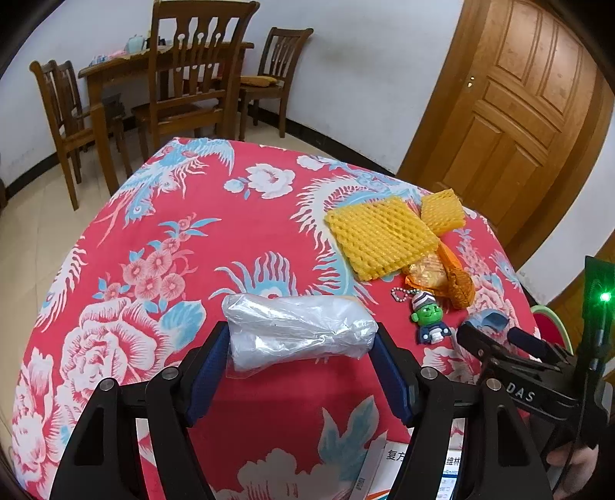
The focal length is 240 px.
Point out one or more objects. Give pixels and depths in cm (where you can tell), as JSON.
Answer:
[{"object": "red flowered tablecloth", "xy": [250, 230], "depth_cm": 20.5}, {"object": "door", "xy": [518, 96]}, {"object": "crumpled clear plastic bag", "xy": [298, 330]}, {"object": "green-faced figure keychain", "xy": [429, 315], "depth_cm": 16.4}, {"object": "printed box", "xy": [387, 472]}]

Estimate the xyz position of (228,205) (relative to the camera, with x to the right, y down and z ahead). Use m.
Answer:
(-0.072, -0.057, 0.221)

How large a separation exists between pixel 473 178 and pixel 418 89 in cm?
64.7

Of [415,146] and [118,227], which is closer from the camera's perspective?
[118,227]

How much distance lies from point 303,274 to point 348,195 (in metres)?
0.140

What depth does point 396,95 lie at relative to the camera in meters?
1.065

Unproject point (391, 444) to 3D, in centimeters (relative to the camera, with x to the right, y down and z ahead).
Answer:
(5.8, 11.7, 11.3)

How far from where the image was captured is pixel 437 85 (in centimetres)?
84.6

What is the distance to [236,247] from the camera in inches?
7.51

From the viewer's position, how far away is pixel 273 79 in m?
1.341

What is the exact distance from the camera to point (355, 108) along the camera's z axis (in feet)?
4.226

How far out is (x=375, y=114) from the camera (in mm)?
1231

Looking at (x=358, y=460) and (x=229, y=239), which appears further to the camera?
(x=229, y=239)

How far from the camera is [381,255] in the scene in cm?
18.6

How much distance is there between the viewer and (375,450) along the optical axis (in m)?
0.110

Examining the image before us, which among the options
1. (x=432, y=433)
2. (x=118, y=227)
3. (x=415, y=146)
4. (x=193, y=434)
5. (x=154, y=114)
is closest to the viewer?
(x=432, y=433)

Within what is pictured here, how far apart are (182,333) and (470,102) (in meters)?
1.668

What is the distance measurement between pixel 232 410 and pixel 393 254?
0.164 metres
